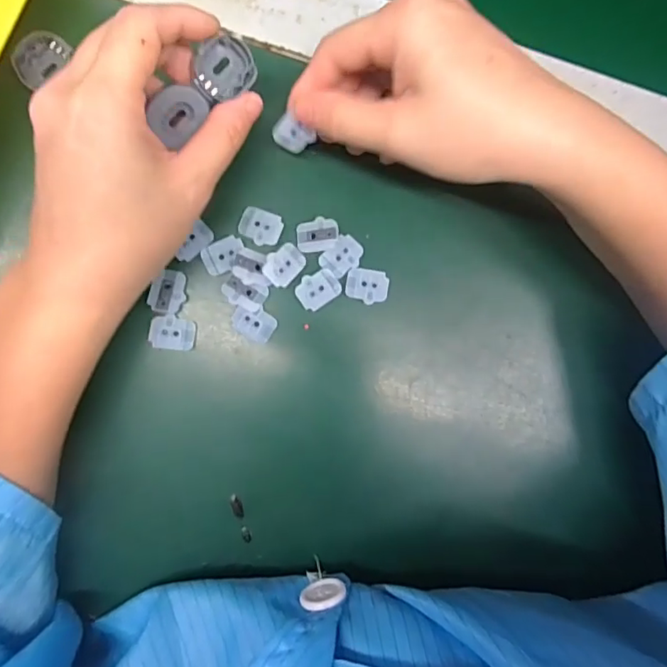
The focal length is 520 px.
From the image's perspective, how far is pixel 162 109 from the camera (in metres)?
0.213

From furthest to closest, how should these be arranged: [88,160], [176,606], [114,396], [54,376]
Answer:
1. [114,396]
2. [176,606]
3. [54,376]
4. [88,160]

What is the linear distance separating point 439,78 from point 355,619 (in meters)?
0.218

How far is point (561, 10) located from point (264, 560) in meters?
0.421

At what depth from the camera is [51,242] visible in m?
0.199

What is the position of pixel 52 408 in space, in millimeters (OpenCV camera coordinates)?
(-112, 28, 211)

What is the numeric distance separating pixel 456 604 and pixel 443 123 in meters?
0.194

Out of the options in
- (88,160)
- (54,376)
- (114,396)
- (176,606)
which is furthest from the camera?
(114,396)

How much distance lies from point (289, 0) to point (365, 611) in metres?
0.299

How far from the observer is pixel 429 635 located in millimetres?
222

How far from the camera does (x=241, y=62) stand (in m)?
0.224

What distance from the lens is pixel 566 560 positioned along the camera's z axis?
0.276 metres

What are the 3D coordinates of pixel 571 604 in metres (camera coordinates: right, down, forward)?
(0.108, 0.121, 0.255)

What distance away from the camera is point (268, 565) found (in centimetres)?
27.0

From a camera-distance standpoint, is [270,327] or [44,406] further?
[270,327]

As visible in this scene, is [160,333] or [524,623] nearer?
[524,623]

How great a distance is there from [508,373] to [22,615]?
9.63 inches

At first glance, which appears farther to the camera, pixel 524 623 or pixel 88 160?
pixel 524 623

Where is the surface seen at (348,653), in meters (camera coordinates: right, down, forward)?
(0.005, 0.122, 0.219)

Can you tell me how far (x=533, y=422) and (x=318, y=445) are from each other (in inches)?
4.43

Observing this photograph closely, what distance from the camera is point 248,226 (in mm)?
260

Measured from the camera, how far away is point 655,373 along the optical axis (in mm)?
244

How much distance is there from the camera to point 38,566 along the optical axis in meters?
0.228
